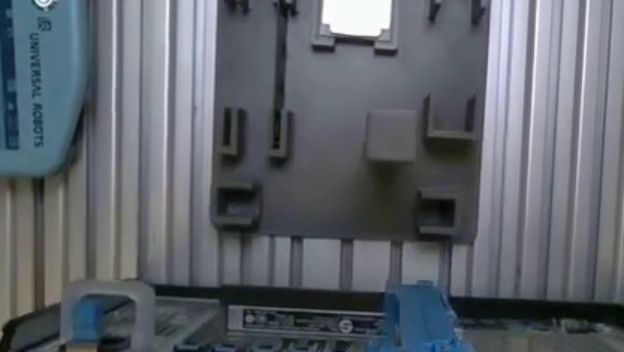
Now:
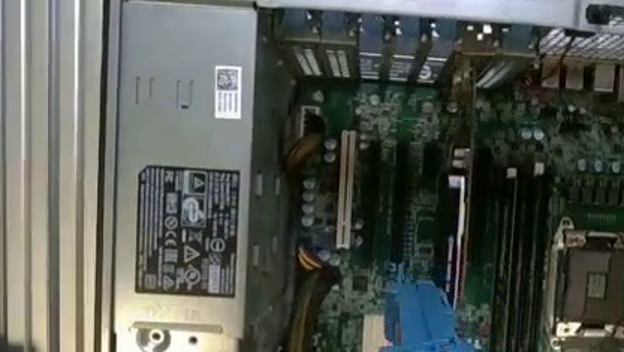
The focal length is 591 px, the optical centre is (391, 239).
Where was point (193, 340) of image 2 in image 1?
out of view
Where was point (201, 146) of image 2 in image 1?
out of view
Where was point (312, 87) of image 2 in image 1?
hidden
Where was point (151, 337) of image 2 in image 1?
out of view
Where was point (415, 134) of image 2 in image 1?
out of view
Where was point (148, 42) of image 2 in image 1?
out of view
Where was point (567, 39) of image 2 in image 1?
out of view
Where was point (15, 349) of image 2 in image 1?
out of view
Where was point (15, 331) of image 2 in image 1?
out of view
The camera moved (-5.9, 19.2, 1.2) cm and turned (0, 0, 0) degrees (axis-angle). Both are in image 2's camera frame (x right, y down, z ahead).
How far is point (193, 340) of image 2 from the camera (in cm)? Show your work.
Match in image 1: out of view, so can't triangulate
Depth ~ 30.1 cm
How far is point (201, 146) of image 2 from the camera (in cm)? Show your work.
Match in image 1: out of view, so can't triangulate
Depth ~ 29.3 cm
